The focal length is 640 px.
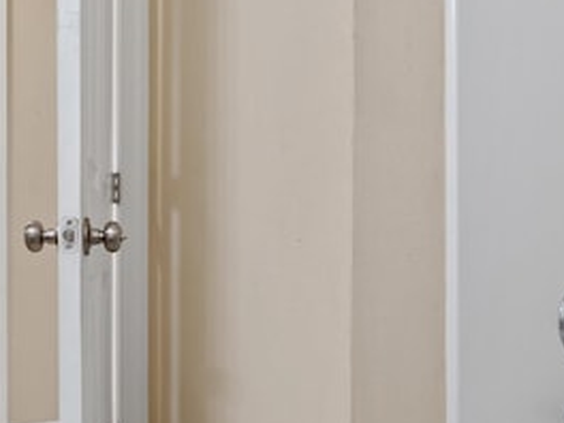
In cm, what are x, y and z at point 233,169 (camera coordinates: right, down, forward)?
(-10, -9, 143)

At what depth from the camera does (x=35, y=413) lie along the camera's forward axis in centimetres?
271

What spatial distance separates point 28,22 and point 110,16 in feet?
4.25

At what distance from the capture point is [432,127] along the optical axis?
1.19 metres

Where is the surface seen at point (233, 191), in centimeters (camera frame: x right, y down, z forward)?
(-10, -4, 143)

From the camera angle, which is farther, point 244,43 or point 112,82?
point 112,82

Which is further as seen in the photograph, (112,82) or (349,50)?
(112,82)

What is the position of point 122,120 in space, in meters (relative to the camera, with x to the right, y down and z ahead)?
(-0.40, -0.23, 1.71)

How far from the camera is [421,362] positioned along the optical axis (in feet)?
3.77

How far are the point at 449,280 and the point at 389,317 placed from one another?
15 centimetres

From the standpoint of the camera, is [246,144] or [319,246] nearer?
[319,246]

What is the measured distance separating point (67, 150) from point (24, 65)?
74.9 inches

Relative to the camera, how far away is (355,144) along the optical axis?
109 centimetres

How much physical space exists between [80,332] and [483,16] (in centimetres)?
95

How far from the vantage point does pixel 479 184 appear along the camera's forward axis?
4.03 ft

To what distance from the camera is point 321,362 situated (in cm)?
113

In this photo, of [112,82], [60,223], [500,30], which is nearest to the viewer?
[60,223]

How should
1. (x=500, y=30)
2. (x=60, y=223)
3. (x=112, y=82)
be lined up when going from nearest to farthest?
(x=60, y=223), (x=500, y=30), (x=112, y=82)

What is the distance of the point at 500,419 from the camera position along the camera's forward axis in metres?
1.22

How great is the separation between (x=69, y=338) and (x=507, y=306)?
0.83 meters

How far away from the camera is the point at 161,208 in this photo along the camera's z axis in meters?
1.72

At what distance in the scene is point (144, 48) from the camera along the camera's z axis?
176cm

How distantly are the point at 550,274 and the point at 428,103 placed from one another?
1.63ft
